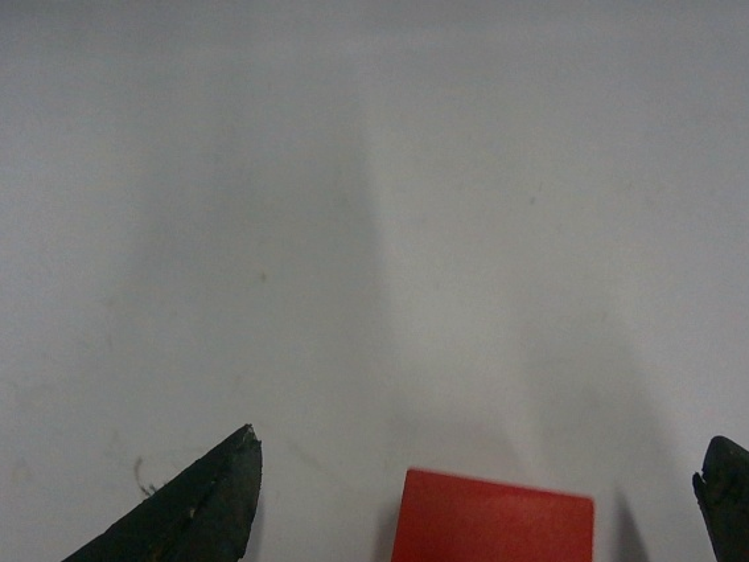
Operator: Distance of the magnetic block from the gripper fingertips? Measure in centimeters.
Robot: The magnetic block is 2.2 centimetres away.
